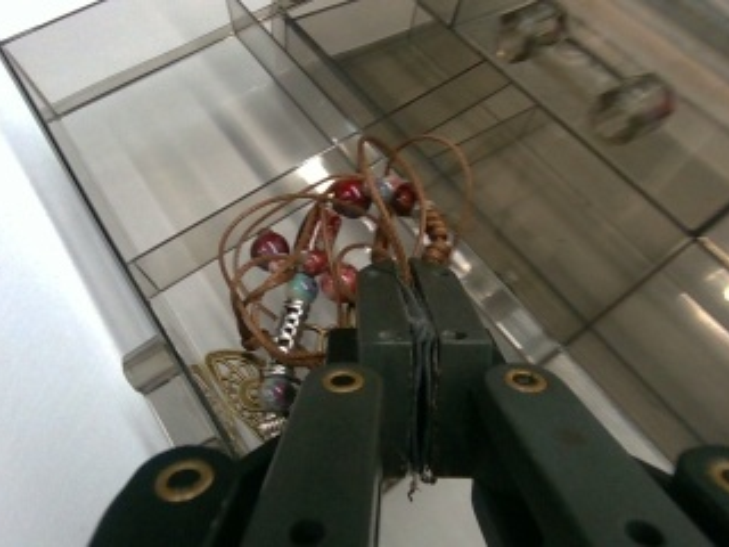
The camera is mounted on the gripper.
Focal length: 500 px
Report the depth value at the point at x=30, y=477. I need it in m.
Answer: ~0.126 m
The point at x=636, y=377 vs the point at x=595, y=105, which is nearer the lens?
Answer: the point at x=595, y=105
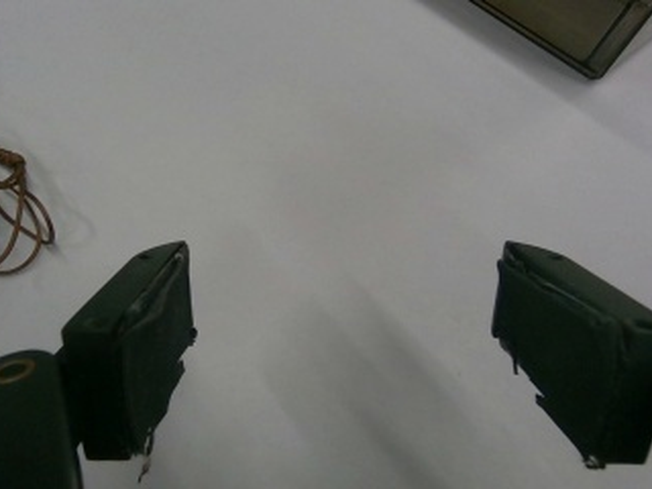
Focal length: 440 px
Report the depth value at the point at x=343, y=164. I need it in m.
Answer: ~0.167 m
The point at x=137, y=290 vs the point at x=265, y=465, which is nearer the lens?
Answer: the point at x=137, y=290
